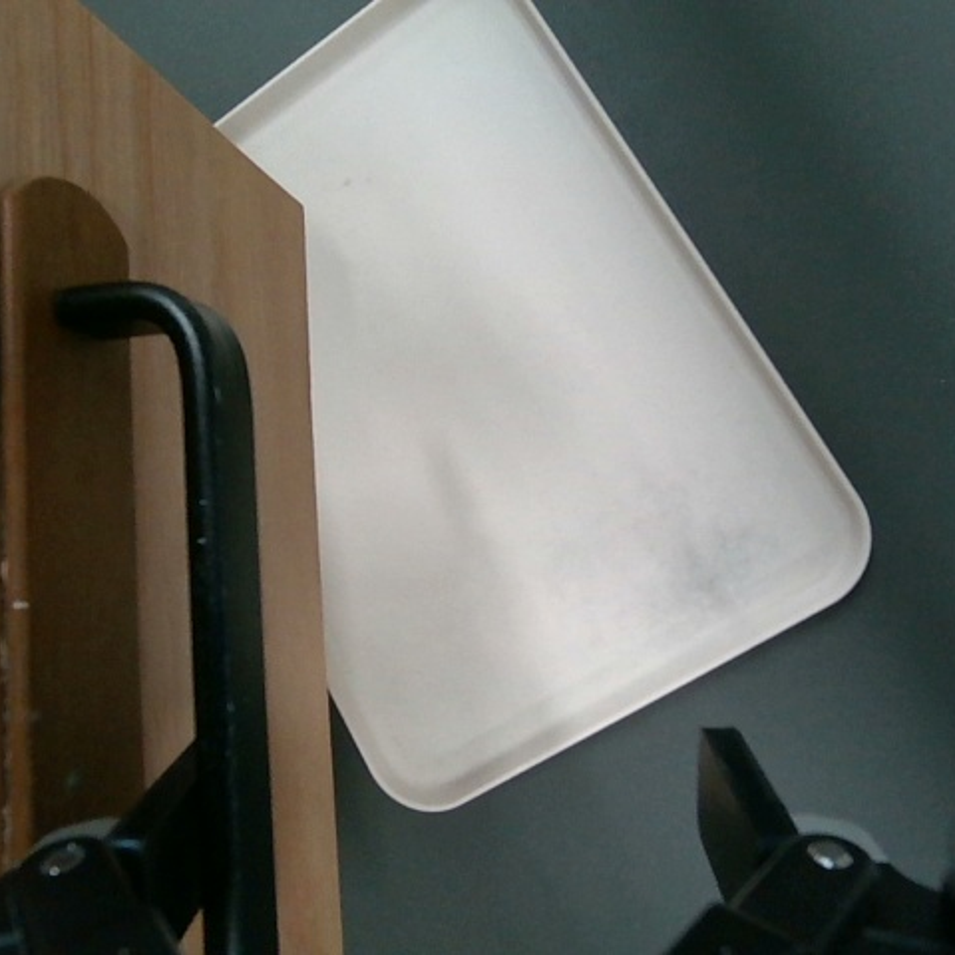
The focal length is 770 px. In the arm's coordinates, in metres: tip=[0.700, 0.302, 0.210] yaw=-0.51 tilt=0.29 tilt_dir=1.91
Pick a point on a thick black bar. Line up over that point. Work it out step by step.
Thick black bar: at (239, 904)
Spot straight below the gripper: (596, 612)
Offset right in the image ≈ -0.025 m
Offset up in the image ≈ -0.015 m
Image right, in the arm's axes = (cos(yaw), sin(yaw)) = (cos(-0.51), sin(-0.51)) = (0.873, -0.488)
Image up, in the arm's axes = (-sin(yaw), cos(yaw)) = (0.488, 0.873)
Move = offset right · image right + offset up · image up = -0.025 · (0.873, -0.488) + (-0.015) · (0.488, 0.873) = (-0.029, -0.001) m
New position = tip + move = (0.700, 0.302) + (-0.029, -0.001) = (0.671, 0.301) m
Length of the move = √((-0.029)² + (-0.001)²) = 0.029 m
Lined up before moving (within 0.02 m)? 0.029 ≥ 0.02, so no
